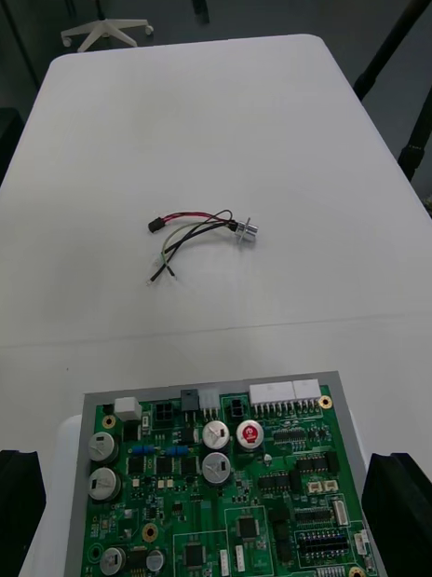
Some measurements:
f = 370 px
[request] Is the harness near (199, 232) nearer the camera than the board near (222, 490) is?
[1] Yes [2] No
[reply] 2
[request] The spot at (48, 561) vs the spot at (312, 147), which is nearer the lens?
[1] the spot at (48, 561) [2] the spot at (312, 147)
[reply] 1
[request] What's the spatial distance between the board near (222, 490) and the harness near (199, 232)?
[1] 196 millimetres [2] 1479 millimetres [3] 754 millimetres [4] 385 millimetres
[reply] 4
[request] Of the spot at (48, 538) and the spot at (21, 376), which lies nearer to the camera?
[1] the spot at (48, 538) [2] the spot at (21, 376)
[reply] 1
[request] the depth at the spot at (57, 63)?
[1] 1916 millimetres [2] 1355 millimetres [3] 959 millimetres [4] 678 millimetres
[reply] 3
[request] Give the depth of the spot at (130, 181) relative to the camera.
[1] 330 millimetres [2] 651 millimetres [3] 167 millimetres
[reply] 2
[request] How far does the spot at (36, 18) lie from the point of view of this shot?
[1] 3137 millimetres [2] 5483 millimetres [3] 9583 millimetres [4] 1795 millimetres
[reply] 1
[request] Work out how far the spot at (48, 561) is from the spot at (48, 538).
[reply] 18 millimetres
